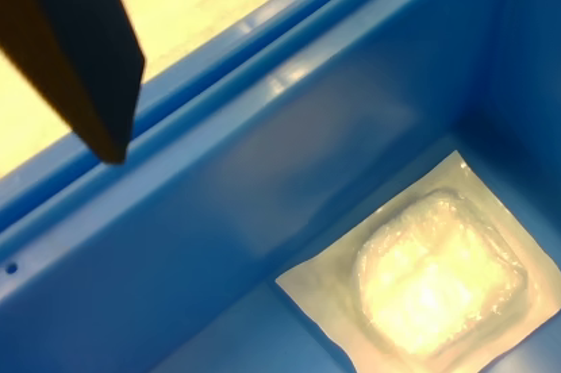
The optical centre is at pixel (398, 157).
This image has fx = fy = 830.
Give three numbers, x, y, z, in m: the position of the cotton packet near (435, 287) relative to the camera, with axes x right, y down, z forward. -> 0.013, 0.046, 0.296
